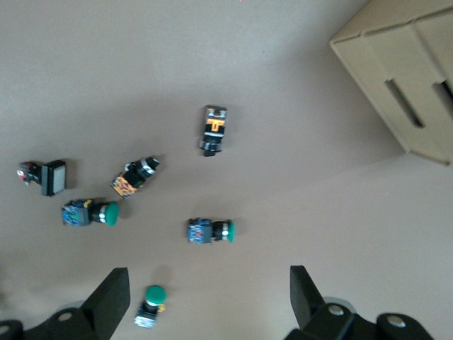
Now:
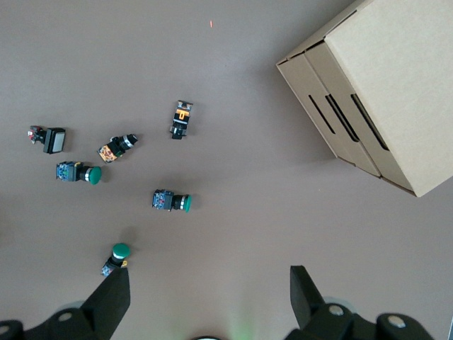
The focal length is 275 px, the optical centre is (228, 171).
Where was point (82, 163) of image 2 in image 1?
[93, 201]
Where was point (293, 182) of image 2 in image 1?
[355, 188]
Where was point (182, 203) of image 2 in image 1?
[224, 233]
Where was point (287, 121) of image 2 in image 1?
[346, 114]
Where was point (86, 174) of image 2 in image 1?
[101, 214]
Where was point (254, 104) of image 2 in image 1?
[303, 98]
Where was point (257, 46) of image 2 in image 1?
[302, 20]
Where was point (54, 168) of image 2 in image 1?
[59, 212]
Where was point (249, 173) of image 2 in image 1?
[302, 184]
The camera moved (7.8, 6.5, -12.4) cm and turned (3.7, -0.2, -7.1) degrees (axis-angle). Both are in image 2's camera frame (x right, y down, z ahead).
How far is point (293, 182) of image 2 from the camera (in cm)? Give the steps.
Same point in image 1: (355, 188)
Lens distortion: small
Without the rotation = (355, 188) rotated by (-3.7, 0.2, 7.1) degrees = (353, 222)
Parallax in x = 353 - 293 = 60 px
Pixels from centre = 353 - 228 = 125 px
Depth = (focal length * move right - pixels from centre * move ahead) / parallax = (275 * 7.8 - 125 * (-12.4)) / 60 = (2145 - (-1550)) / 60 = 3695 / 60 = 61.6 cm
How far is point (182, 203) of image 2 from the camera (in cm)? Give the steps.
Same point in image 1: (224, 233)
Lens distortion: small
Without the rotation = (224, 233) rotated by (-3.7, 0.2, 7.1) degrees = (216, 251)
Parallax in y = 251 - 203 = 48 px
Pixels from centre = 251 - 171 = 80 px
Depth = (focal length * move down - pixels from centre * move ahead) / parallax = (275 * 6.5 - 80 * (-12.4)) / 48 = (1787.5 - (-992)) / 48 = 2779.5 / 48 = 57.9 cm
